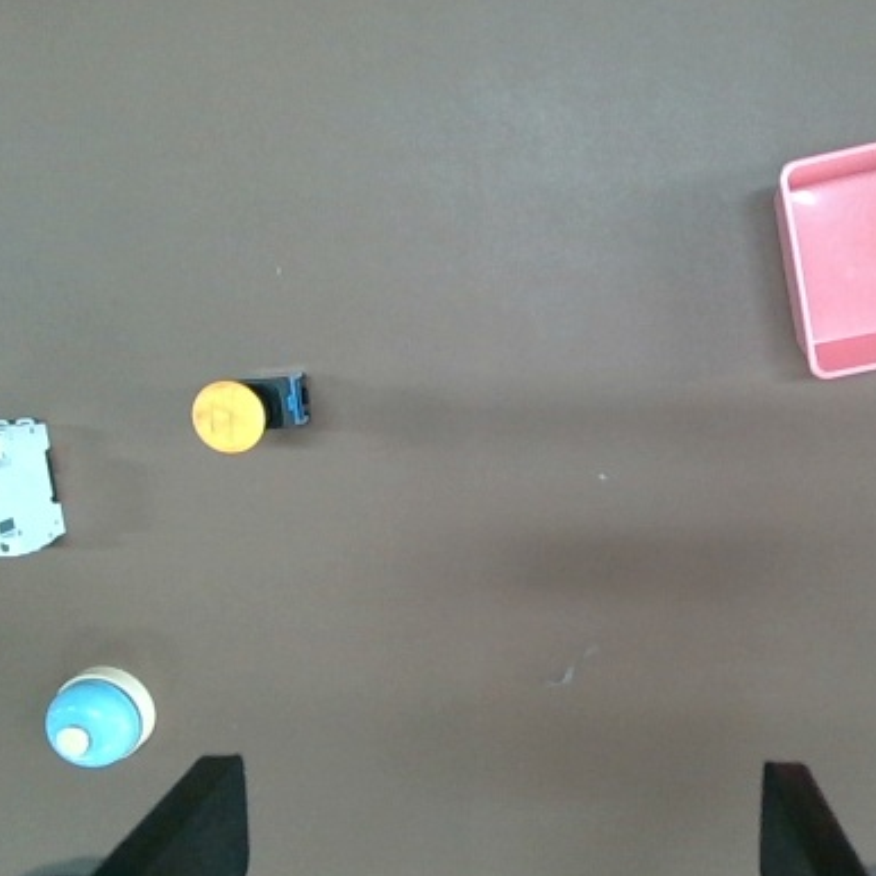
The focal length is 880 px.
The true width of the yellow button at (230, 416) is 3.8 cm.
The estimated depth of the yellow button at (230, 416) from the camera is 46.5 cm.
